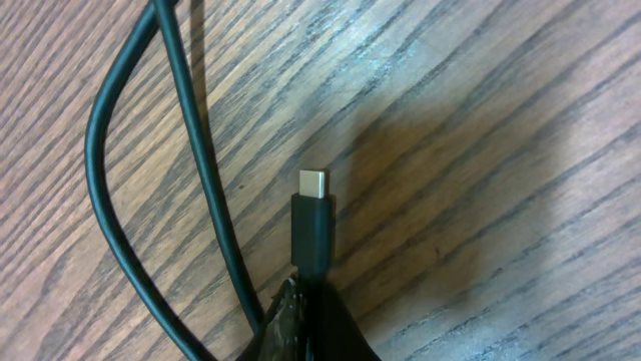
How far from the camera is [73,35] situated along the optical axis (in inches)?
4.04

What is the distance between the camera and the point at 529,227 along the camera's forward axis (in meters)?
0.083

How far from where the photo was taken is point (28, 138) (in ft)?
0.368

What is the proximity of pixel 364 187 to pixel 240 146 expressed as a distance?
0.125 ft

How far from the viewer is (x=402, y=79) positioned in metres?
0.085

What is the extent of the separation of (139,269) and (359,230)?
0.075 metres

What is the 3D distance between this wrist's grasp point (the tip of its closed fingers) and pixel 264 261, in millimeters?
19

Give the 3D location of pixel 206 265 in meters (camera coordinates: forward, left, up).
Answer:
(0.104, 0.036, -0.028)

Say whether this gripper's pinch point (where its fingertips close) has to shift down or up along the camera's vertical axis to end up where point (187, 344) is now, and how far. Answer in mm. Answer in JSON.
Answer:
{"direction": "down", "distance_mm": 20}

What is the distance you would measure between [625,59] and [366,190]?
67mm

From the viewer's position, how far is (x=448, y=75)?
0.082 m

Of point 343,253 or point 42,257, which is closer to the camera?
point 343,253

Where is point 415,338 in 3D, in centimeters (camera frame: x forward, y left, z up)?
(9.4, -2.8, -4.6)

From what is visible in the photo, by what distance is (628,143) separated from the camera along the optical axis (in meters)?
0.076

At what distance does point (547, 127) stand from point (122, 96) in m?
0.121

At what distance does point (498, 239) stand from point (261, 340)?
0.065m

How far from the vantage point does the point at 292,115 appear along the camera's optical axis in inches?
3.62

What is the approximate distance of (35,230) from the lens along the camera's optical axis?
0.117m

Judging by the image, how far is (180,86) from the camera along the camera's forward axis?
94 mm

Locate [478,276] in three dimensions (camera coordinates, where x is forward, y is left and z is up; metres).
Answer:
(0.088, -0.044, -0.026)

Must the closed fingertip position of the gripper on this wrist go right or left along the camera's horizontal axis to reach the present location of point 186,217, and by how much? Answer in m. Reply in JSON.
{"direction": "left", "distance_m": 0.041}

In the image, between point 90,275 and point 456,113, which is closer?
point 456,113

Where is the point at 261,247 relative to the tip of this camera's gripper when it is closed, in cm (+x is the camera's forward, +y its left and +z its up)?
(0.5, 1.7, 1.4)

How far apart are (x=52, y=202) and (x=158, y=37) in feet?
0.231
